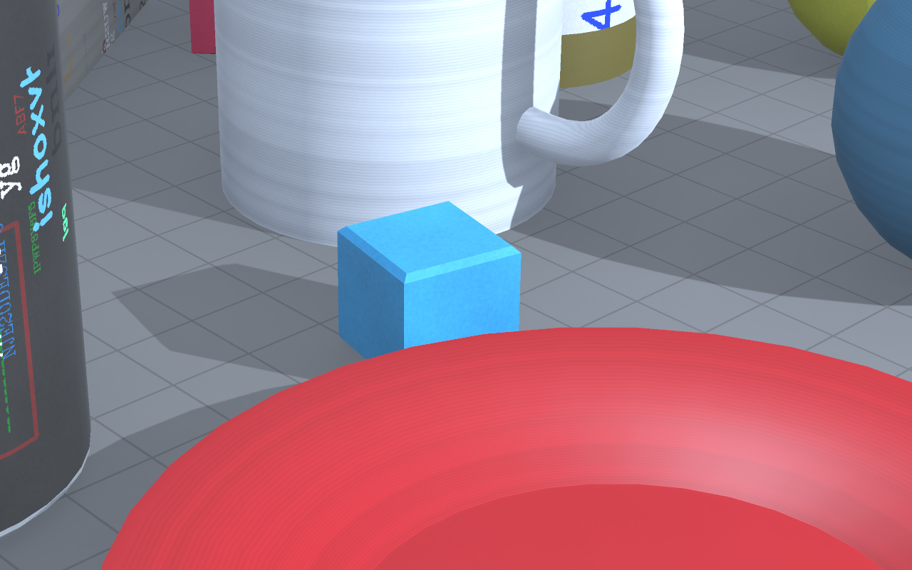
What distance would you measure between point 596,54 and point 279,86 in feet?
0.407

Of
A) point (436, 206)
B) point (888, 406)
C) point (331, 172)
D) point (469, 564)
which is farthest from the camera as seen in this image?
point (331, 172)

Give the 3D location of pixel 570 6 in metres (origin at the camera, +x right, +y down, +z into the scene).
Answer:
(0.030, -0.072, 0.526)

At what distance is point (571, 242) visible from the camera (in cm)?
45.4

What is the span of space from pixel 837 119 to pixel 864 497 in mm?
106

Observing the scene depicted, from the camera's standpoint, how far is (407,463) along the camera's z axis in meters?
0.354

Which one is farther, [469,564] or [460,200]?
[460,200]

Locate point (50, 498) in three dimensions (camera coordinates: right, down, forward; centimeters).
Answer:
(-7.0, 3.7, 35.0)

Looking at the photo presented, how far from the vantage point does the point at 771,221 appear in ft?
1.525

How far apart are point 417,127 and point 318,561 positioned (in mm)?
132

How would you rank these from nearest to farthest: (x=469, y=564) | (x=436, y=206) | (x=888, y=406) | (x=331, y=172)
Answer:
(x=469, y=564), (x=888, y=406), (x=436, y=206), (x=331, y=172)

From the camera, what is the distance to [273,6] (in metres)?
0.431

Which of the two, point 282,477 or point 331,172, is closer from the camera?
point 282,477

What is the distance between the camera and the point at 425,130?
0.437 m

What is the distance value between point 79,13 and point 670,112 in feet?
0.509

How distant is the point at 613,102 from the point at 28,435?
0.756 feet

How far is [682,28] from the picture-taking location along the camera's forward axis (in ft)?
1.381

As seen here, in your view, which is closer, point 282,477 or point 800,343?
point 282,477

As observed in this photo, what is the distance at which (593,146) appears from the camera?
43.8cm

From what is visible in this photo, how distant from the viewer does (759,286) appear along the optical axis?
1.432 ft

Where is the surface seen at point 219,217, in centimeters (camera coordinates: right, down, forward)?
(-5.4, -1.5, 46.3)

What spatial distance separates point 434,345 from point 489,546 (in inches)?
2.00

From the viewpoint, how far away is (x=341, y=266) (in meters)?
0.402
